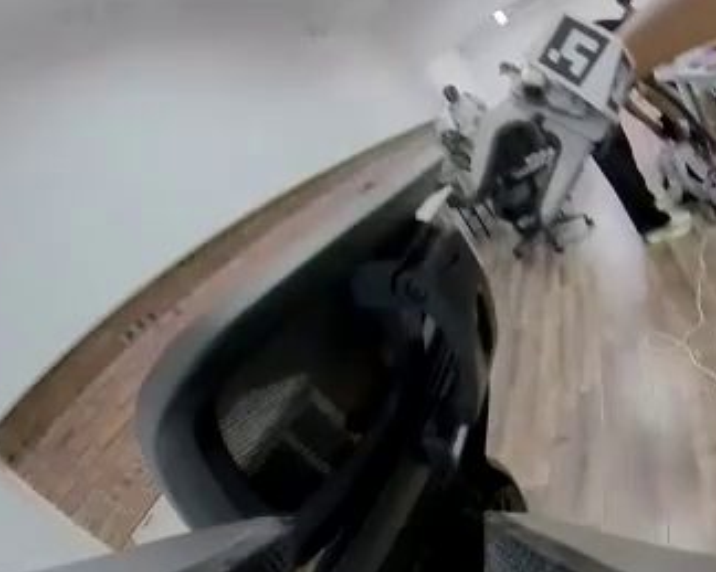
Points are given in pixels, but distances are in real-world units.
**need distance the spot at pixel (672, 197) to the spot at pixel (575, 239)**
0.835m

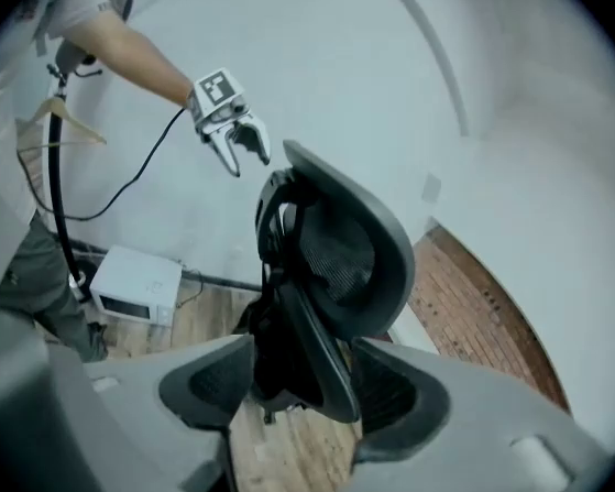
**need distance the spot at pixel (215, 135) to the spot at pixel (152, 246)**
1.019m

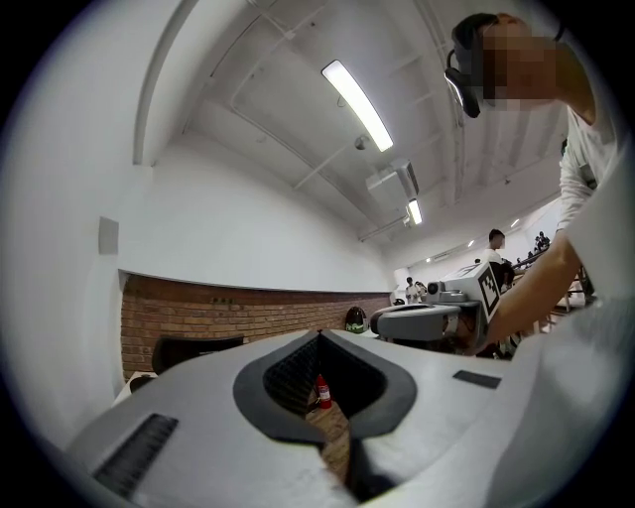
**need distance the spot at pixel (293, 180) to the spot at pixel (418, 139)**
2.485m

